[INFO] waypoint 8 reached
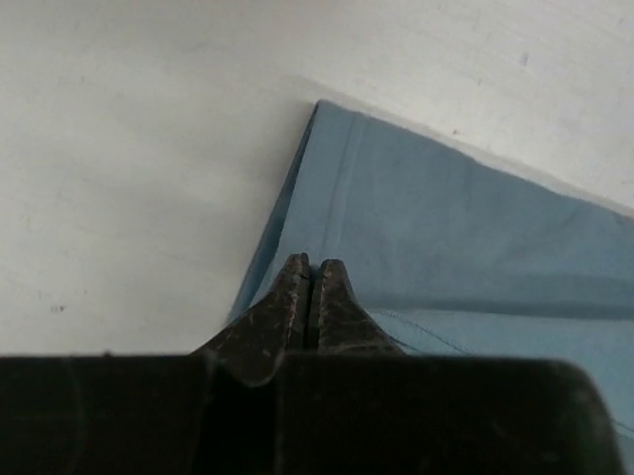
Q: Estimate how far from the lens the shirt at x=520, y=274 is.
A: The shirt at x=520, y=274 has a depth from the camera of 26.6 cm.
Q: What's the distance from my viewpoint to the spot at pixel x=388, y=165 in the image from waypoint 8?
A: The range from the camera to the spot at pixel x=388, y=165 in the image from waypoint 8 is 25.9 cm.
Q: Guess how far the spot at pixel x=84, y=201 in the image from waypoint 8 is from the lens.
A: The camera sees the spot at pixel x=84, y=201 in the image from waypoint 8 at a depth of 25.7 cm.
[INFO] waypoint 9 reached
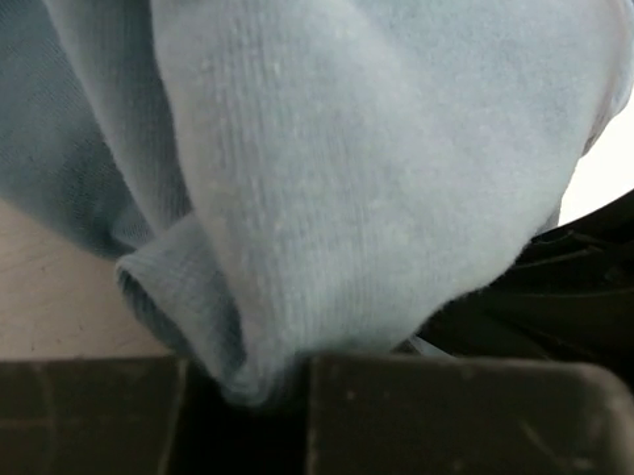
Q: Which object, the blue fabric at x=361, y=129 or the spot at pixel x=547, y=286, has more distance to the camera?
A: Between the blue fabric at x=361, y=129 and the spot at pixel x=547, y=286, the more distant from the lens is the spot at pixel x=547, y=286.
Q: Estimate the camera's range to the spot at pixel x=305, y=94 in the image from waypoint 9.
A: The spot at pixel x=305, y=94 in the image from waypoint 9 lies at roughly 6.4 cm from the camera.
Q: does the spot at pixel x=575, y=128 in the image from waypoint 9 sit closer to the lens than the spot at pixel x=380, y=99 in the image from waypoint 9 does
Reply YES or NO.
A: NO.
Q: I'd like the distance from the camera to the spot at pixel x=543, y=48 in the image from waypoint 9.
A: The photo places the spot at pixel x=543, y=48 in the image from waypoint 9 at a depth of 9.4 cm.
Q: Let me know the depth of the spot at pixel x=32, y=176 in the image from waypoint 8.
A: Along the camera's viewing axis, the spot at pixel x=32, y=176 in the image from waypoint 8 is 25.4 cm out.
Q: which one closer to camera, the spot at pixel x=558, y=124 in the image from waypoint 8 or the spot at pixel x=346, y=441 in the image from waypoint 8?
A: The nearer to the camera, of the spot at pixel x=558, y=124 in the image from waypoint 8 and the spot at pixel x=346, y=441 in the image from waypoint 8, is the spot at pixel x=346, y=441 in the image from waypoint 8.
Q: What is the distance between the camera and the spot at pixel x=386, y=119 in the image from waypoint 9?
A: Judging by eye, the spot at pixel x=386, y=119 in the image from waypoint 9 is 7.0 cm from the camera.
